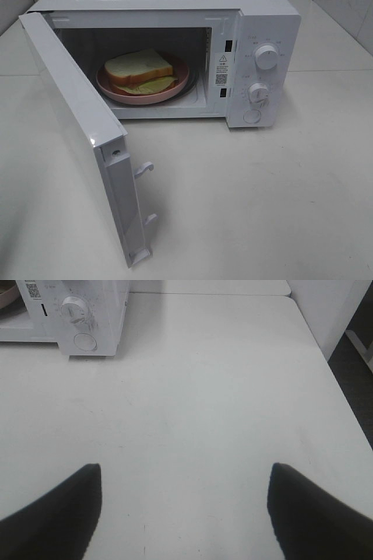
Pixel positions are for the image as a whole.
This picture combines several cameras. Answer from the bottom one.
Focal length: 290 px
Would a 1 centimeter slot accommodate the round button at pixel (x=85, y=341) widthwise?
[A] Yes [B] No
[B] No
Give me the range from the camera to the knob at pixel (x=73, y=309).
[A] 22.7 centimeters [B] 42.3 centimeters
[B] 42.3 centimeters
How far is it from the knob at pixel (x=73, y=309) over to the round button at pixel (x=85, y=341)?
[A] 3.3 centimeters [B] 6.9 centimeters [C] 1.6 centimeters [D] 14.6 centimeters
[B] 6.9 centimeters
